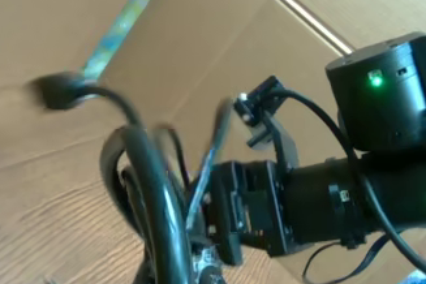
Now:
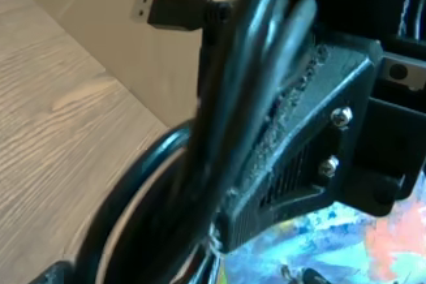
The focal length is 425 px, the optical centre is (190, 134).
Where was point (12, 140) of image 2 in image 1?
[110, 254]
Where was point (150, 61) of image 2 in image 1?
hidden
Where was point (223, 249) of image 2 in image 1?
moved
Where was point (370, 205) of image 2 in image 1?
moved
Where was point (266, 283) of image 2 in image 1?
out of view
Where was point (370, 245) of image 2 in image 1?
out of view
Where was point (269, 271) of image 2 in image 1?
out of view
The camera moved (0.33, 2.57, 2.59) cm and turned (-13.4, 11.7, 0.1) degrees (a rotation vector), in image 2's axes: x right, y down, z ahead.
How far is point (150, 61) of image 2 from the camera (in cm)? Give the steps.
Match in image 1: hidden, so can't triangulate
Estimated depth ≈ 93.1 cm
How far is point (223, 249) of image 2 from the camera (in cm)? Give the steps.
Match in image 1: it moved, so can't triangulate
Estimated depth ≈ 11.9 cm
